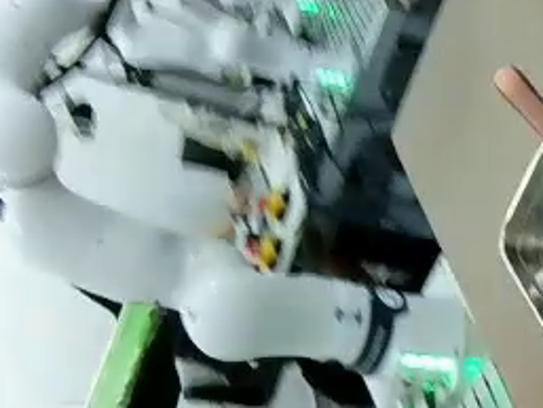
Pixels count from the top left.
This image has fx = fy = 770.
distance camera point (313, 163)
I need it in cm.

219.0cm.

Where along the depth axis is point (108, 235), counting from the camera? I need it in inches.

37.8in.

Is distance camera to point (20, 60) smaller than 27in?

No.

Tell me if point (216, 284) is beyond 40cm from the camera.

Yes.

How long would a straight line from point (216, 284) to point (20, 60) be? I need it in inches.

14.9in.

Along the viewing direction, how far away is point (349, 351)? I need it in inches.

40.3in.

